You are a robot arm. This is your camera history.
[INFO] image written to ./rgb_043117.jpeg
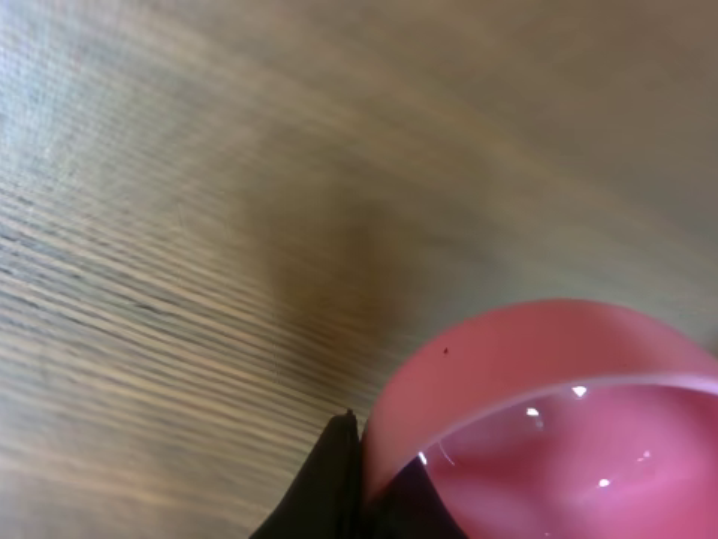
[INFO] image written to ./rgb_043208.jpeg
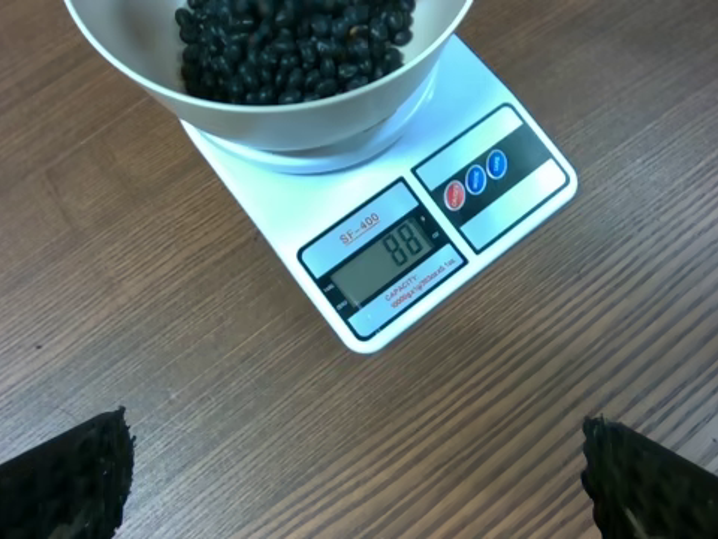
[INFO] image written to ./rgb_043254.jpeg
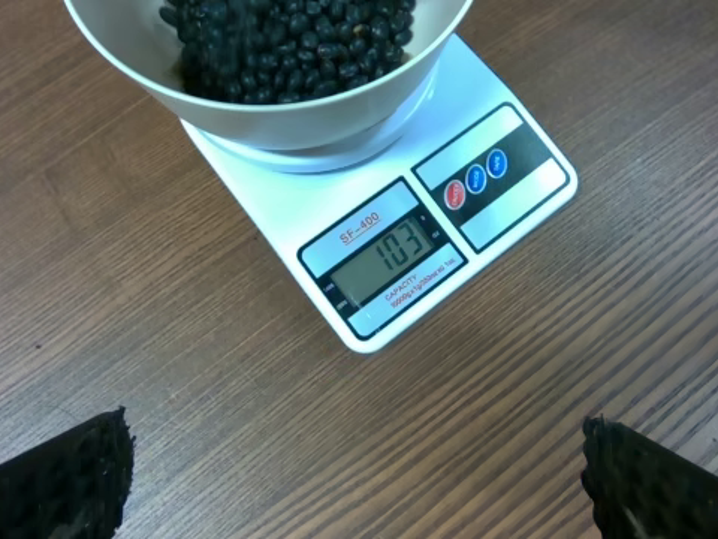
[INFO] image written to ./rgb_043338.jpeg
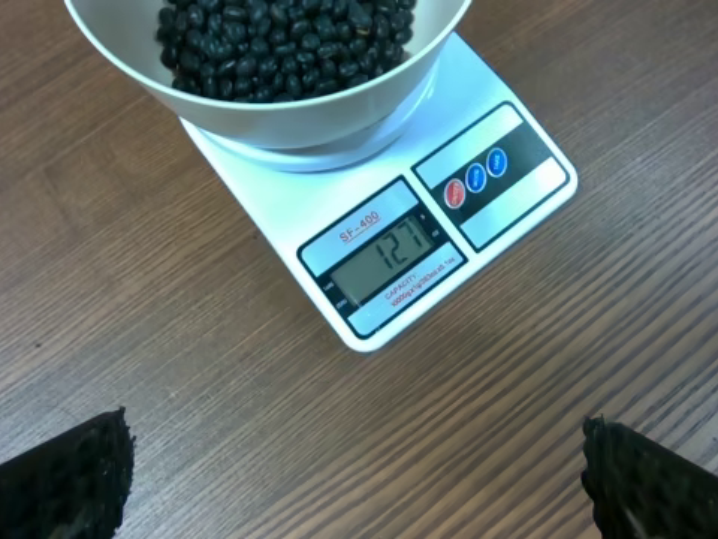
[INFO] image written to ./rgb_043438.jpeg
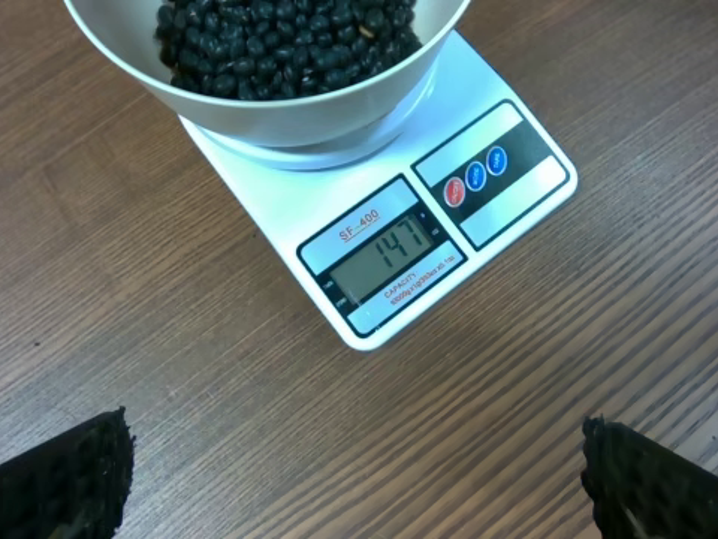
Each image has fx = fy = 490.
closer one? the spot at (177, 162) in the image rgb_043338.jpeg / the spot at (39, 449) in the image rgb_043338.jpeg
The spot at (39, 449) in the image rgb_043338.jpeg.
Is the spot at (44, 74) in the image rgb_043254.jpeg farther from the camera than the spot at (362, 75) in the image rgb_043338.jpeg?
Yes.
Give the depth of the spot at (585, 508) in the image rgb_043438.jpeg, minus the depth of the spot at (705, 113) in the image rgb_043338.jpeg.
-5.1cm.
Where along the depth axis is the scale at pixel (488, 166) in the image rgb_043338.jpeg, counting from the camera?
25.2cm.
